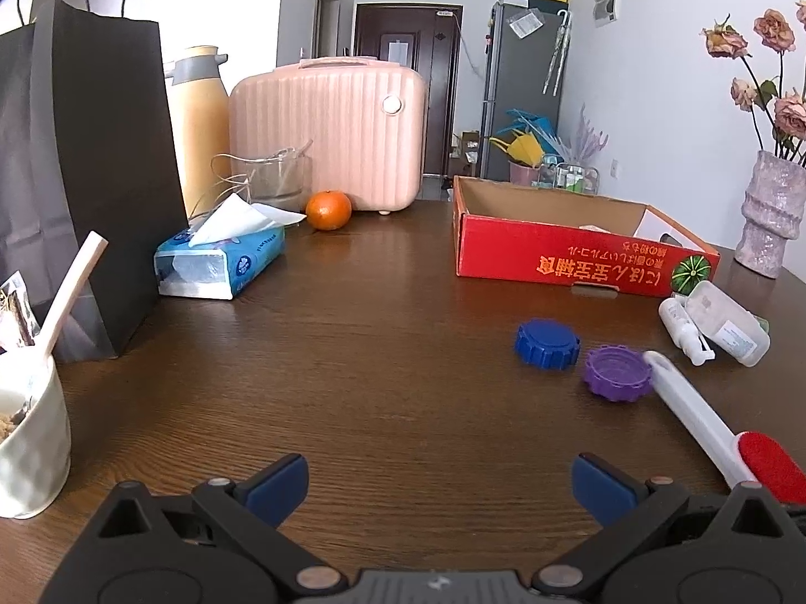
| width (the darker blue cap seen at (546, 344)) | 2 inches |
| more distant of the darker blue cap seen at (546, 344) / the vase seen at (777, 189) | the vase |
